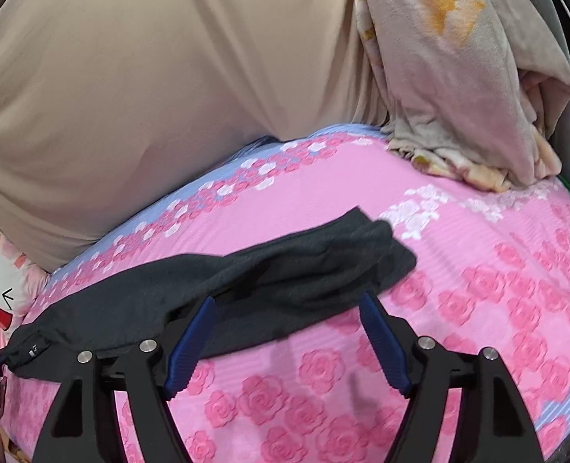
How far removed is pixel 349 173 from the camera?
345mm

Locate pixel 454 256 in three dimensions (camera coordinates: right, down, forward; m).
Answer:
(0.151, 0.022, 0.178)

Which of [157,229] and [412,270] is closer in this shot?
[412,270]

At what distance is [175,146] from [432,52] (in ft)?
1.539

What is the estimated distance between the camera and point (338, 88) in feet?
1.392

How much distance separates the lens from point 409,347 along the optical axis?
70mm

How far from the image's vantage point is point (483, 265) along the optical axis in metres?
0.158

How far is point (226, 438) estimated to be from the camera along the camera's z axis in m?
0.128

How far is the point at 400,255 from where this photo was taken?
7.72 inches

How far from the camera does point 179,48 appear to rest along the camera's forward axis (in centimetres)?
29.4

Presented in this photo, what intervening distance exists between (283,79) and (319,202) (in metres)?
0.251

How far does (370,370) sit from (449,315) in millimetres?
72

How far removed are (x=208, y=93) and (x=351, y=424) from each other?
0.481 metres

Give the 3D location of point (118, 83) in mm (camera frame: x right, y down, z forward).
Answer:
(-297, -264, 298)

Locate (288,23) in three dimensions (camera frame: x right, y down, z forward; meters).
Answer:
(0.005, -0.334, 0.284)

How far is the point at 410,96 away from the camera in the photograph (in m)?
0.319

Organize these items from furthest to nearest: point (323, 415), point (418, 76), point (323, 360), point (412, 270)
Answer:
point (418, 76) > point (412, 270) > point (323, 360) > point (323, 415)

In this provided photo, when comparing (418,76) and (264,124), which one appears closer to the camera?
(418,76)

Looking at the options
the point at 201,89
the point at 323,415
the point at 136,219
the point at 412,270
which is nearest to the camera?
the point at 323,415

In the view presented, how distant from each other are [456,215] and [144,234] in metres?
0.548

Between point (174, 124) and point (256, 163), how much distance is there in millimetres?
185

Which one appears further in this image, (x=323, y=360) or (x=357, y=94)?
(x=357, y=94)

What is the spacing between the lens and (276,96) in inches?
15.98
